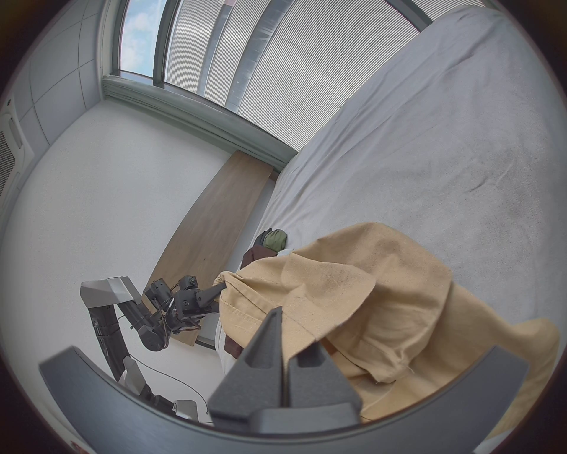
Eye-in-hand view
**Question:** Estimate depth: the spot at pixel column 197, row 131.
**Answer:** 118.3 cm

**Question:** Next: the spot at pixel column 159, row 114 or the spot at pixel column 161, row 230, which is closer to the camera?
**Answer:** the spot at pixel column 161, row 230

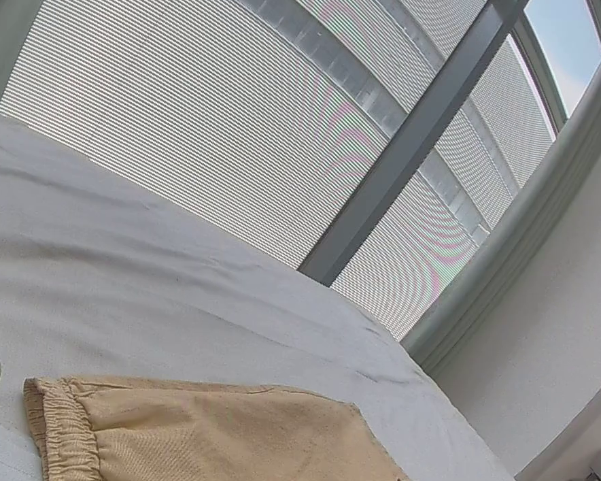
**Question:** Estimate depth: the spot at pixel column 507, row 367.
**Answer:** 179.8 cm

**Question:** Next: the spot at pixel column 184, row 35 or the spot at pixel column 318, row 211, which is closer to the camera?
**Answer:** the spot at pixel column 184, row 35

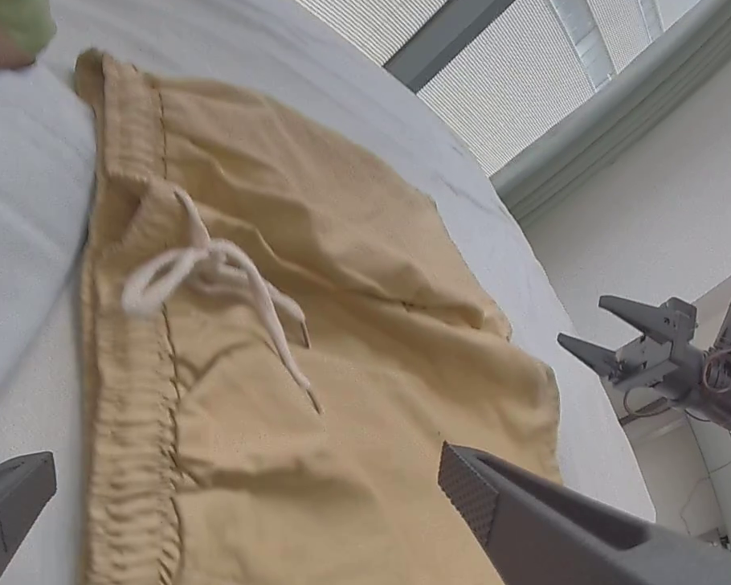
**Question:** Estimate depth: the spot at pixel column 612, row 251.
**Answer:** 191.5 cm

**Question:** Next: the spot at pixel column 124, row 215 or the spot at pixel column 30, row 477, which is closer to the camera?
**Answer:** the spot at pixel column 30, row 477

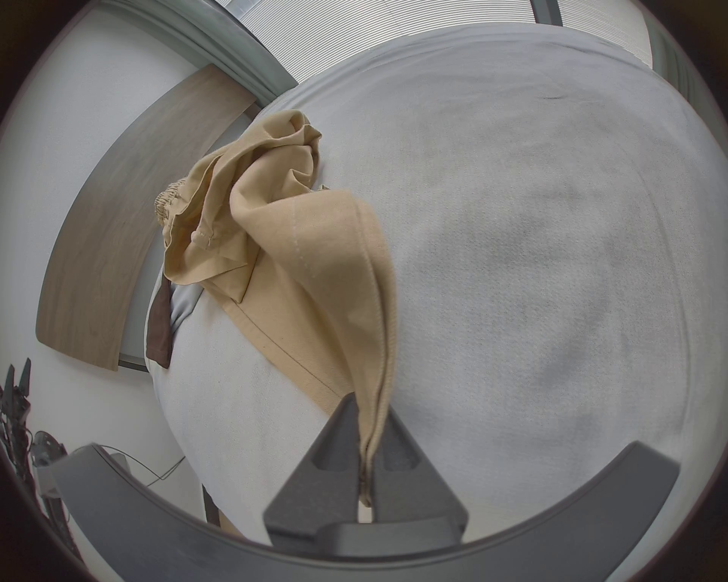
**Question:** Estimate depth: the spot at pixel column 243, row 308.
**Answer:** 16.2 cm

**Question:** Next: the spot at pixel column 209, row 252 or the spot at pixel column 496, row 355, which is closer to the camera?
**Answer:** the spot at pixel column 496, row 355

